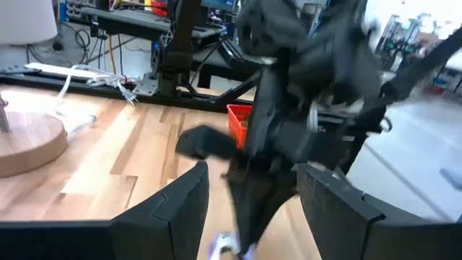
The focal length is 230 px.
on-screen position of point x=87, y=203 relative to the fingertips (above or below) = below
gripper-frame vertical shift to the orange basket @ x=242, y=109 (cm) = down by 8.2
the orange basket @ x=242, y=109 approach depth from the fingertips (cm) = 44.1
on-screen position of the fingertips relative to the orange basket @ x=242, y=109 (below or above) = below
